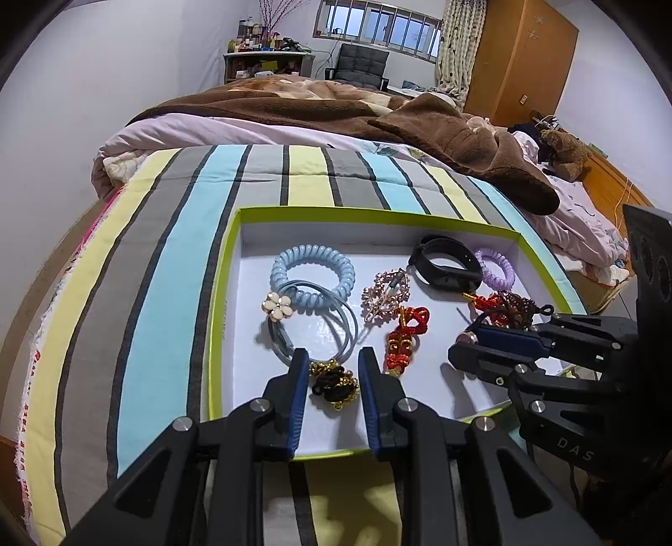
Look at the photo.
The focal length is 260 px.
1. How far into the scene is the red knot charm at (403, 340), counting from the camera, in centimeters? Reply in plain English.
Along the camera's viewing axis, the red knot charm at (403, 340) is 14.0 cm out.
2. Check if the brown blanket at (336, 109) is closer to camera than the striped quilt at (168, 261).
No.
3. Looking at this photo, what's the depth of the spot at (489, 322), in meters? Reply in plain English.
The camera sees the spot at (489, 322) at a depth of 0.168 m.
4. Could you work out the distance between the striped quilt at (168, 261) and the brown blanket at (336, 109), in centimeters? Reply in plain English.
The segment joining the striped quilt at (168, 261) and the brown blanket at (336, 109) has a length of 64.5 cm.
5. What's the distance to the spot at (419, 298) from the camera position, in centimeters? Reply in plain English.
In camera coordinates, the spot at (419, 298) has a depth of 17.9 cm.
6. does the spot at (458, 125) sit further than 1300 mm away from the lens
No.
